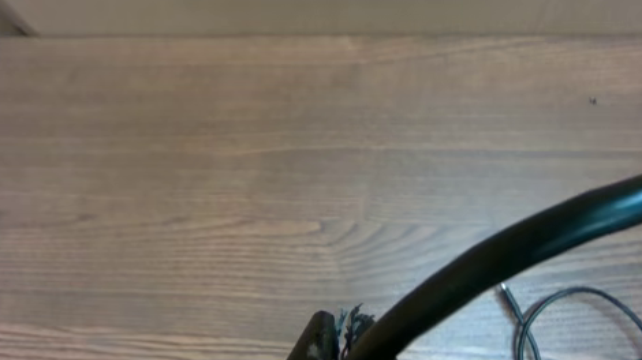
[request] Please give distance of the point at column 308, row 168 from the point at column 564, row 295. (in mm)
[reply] 297 mm.
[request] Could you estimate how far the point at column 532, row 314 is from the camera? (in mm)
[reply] 415 mm.
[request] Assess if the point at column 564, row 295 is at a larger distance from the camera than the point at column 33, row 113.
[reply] Nope.
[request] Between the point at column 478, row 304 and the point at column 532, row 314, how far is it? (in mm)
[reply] 51 mm.
